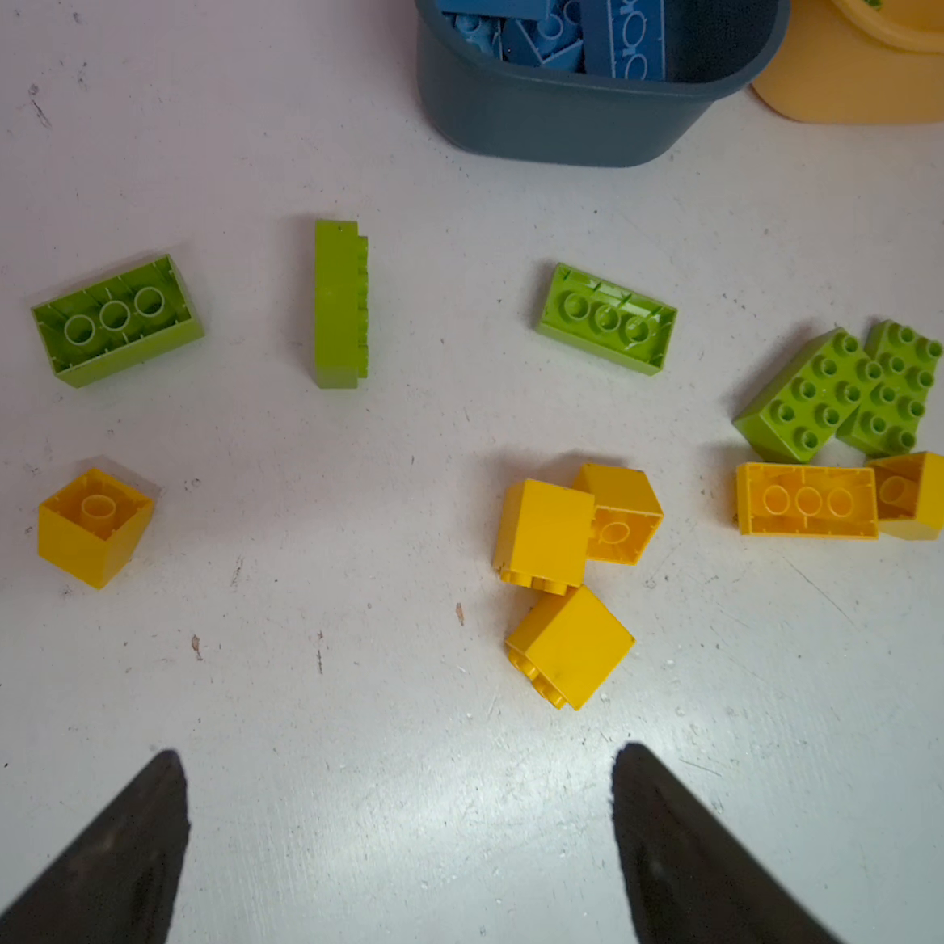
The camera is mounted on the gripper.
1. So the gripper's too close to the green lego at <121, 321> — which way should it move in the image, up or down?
down
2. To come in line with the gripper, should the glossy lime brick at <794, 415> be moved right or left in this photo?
left
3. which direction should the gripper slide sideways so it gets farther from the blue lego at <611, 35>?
left
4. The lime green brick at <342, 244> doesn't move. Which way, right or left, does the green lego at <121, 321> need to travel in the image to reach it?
right
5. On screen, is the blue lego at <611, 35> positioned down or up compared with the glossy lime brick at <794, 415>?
up
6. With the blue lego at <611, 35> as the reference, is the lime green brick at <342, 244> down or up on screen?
down
